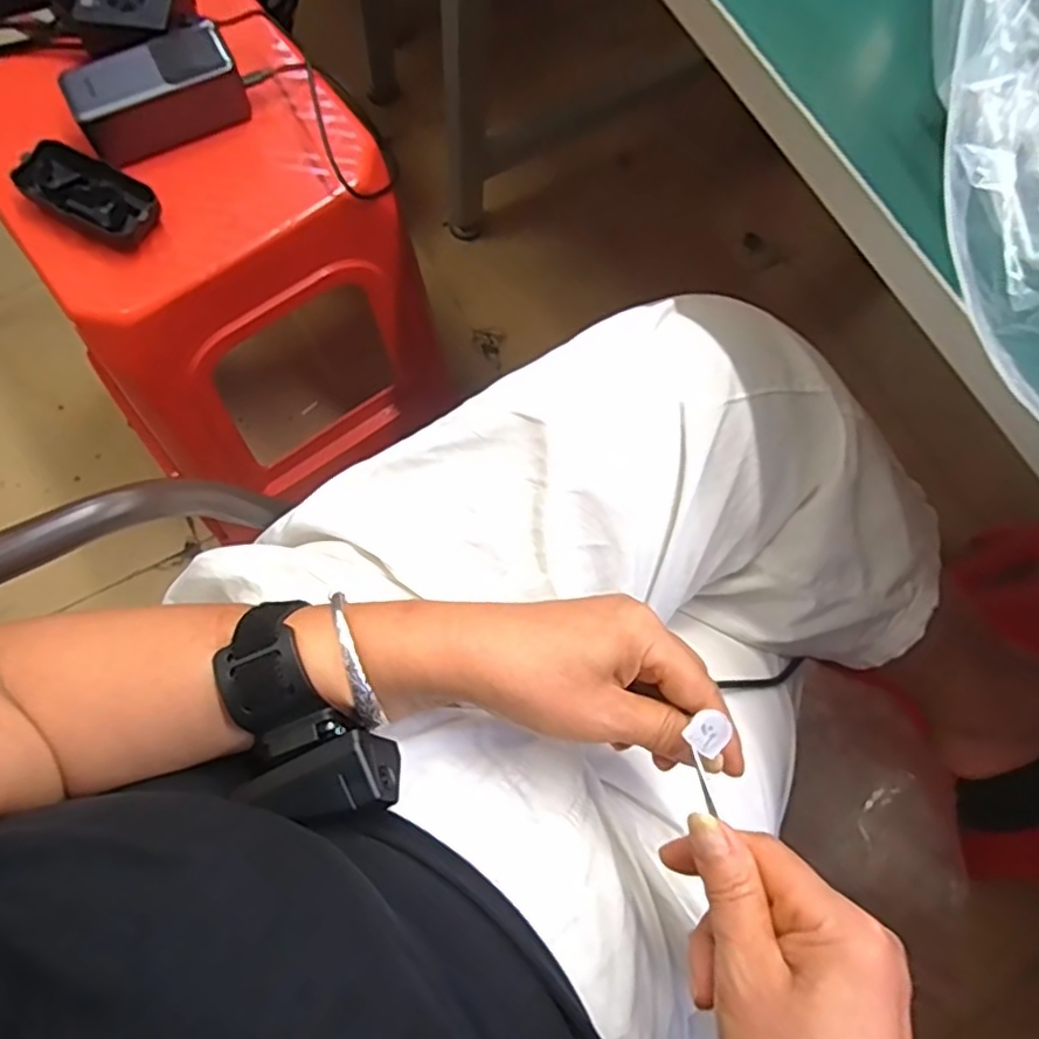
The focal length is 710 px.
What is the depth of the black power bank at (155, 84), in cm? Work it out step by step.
Edges: (77, 124), (236, 64)
Actual size ≈ 14.0 cm
Size in the image = √((236 − 77)² + (124 − 64)²) = 170 px
Depth = focal length × actual size / size in the image = 710 × 14.0 / 170 = 58.5 cm
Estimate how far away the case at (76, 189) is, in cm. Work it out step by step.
Edges: (21, 159), (152, 230)
Actual size ≈ 12.1 cm
Size in the image = √((152 − 21)² + (230 − 159)²) = 149 px
Depth = focal length × actual size / size in the image = 710 × 12.1 / 149 = 57.7 cm
